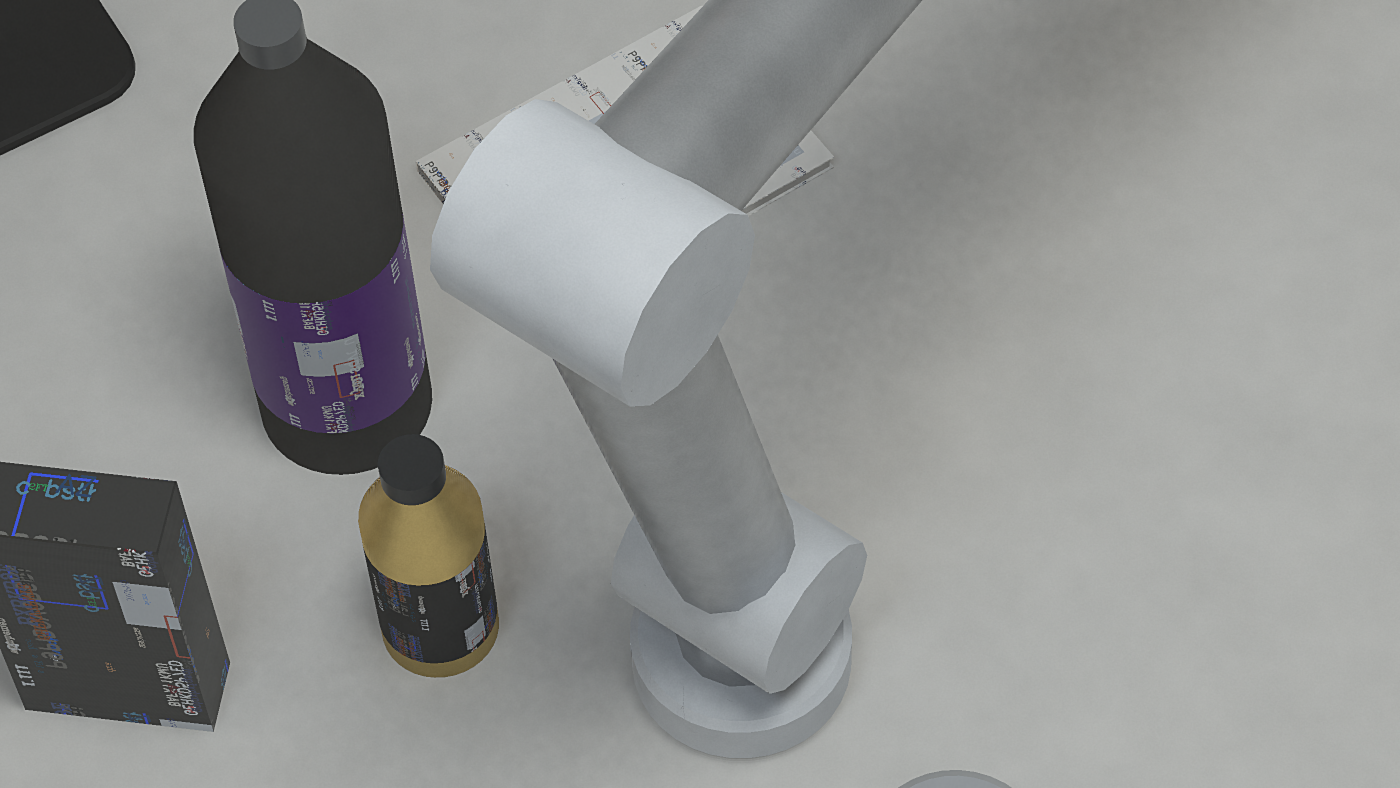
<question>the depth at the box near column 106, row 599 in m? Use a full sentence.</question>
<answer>Looking through the camera, the box near column 106, row 599 is about 1.56 m away.</answer>
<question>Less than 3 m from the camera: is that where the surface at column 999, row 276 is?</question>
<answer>Yes.</answer>
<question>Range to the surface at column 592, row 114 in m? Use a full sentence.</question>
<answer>The scene depth at the surface at column 592, row 114 is 1.84 m.</answer>
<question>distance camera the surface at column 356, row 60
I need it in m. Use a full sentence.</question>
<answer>The distance between the camera and the surface at column 356, row 60 comes out to 1.88 m.</answer>
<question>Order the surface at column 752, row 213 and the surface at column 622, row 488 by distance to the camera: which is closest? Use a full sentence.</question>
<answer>Of the two, the surface at column 752, row 213 and the surface at column 622, row 488, the one nearest the camera is the surface at column 622, row 488.</answer>
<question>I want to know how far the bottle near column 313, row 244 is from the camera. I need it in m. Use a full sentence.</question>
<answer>The bottle near column 313, row 244 sits 1.57 m from the camera.</answer>
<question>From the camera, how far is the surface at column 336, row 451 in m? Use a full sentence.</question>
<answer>The camera is separated from the surface at column 336, row 451 by 1.72 m.</answer>
